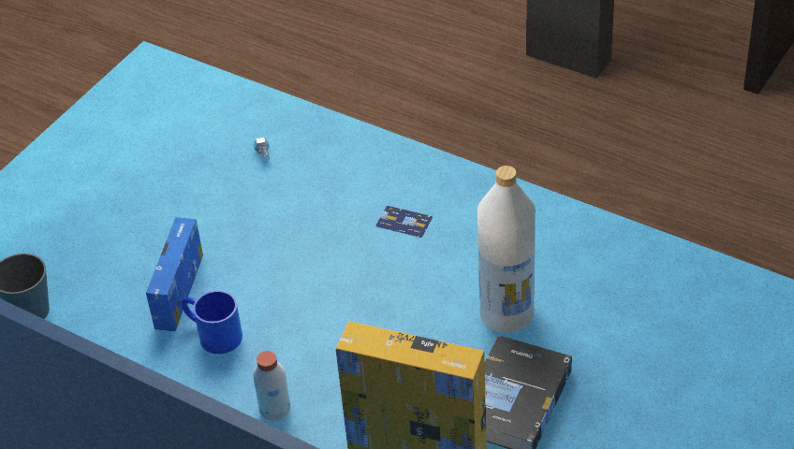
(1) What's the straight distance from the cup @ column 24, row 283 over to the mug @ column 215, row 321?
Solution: 0.33 metres
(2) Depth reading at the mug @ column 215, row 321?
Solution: 2.62 metres
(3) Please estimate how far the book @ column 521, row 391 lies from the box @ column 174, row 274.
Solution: 0.59 metres
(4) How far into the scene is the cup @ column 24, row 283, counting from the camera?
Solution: 2.66 metres
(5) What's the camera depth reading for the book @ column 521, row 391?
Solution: 2.44 metres
